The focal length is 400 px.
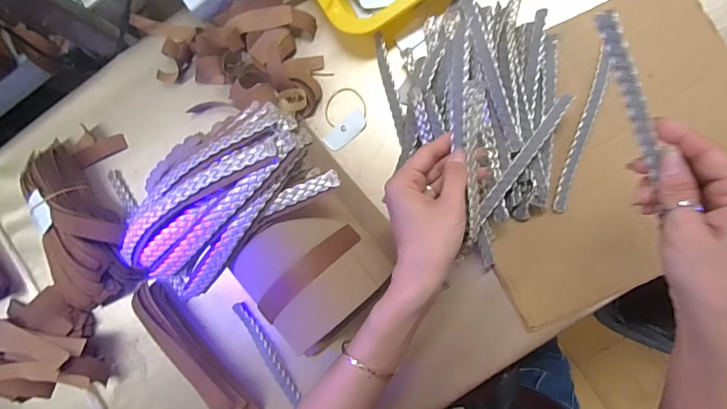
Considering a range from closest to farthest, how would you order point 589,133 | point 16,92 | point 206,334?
point 589,133, point 206,334, point 16,92

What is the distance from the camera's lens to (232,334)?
0.441m

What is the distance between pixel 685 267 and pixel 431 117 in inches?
9.13

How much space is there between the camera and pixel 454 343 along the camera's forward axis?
0.407 metres

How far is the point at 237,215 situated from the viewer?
1.030ft

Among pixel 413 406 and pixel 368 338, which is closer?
pixel 368 338

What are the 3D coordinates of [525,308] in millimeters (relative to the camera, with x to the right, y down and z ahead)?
(162, 104, 385)

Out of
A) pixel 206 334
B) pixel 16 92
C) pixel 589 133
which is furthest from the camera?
pixel 16 92

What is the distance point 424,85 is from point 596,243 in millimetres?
227

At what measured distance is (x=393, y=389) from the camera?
41.2cm

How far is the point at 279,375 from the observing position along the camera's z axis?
42.6 cm

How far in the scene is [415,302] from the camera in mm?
301

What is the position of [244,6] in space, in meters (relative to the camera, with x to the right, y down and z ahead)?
(-0.124, -0.208, 0.433)

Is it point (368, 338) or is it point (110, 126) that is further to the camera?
point (110, 126)

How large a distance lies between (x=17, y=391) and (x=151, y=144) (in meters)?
0.310

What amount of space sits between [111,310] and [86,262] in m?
0.073

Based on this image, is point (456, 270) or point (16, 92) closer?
point (456, 270)

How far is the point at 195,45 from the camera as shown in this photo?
43.3cm

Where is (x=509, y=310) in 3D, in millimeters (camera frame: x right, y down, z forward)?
(149, 106, 391)

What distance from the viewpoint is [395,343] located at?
1.025ft

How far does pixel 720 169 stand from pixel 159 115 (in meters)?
0.517

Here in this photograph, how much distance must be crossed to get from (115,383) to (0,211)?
0.814ft

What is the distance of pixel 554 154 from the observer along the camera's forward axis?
15.08 inches
